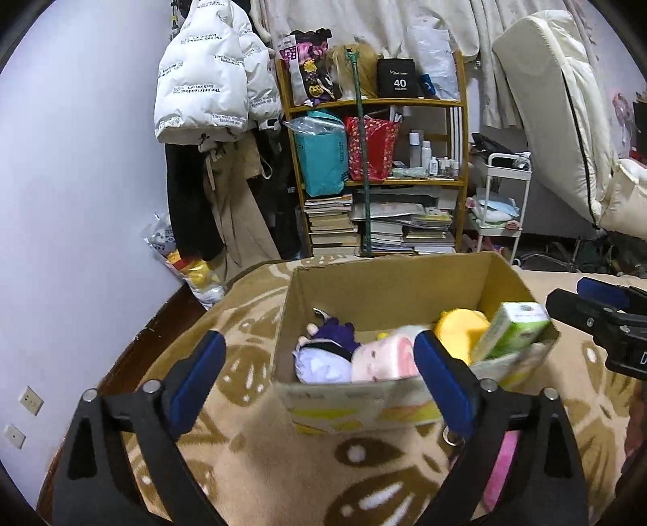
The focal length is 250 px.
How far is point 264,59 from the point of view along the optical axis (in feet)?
2.038

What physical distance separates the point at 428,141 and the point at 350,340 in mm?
962

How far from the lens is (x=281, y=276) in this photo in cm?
48.9

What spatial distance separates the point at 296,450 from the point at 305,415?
6.9 centimetres

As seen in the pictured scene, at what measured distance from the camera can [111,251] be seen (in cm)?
71.8

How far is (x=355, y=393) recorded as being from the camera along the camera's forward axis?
5.74 inches

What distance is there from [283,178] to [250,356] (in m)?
0.898

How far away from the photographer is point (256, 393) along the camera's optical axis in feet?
0.877

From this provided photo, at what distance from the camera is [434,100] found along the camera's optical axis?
0.698 meters

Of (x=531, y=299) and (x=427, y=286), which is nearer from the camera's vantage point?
(x=531, y=299)

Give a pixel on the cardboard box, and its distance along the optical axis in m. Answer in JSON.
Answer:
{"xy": [388, 283], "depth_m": 0.272}

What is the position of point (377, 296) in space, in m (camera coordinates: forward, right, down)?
(0.283, 0.067, 0.038)

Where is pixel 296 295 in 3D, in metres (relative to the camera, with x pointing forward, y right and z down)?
(0.264, -0.025, 0.034)

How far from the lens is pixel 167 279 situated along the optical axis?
1.005m

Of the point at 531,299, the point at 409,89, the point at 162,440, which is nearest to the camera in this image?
the point at 162,440

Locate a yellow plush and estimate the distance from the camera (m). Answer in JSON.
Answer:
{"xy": [461, 328], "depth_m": 0.241}

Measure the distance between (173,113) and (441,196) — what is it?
3.372 ft

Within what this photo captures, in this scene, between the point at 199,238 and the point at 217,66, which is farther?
the point at 199,238

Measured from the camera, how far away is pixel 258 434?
0.703ft
